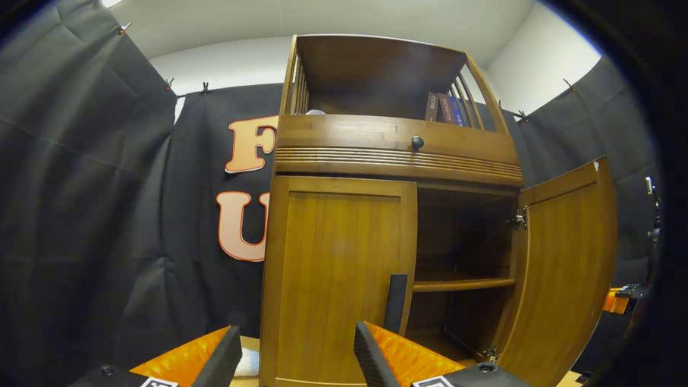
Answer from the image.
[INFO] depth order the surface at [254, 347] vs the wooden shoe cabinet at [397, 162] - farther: surface at [254, 347]
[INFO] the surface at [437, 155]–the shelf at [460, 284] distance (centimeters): 31.1
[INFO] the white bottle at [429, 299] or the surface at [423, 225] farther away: no white bottle in view
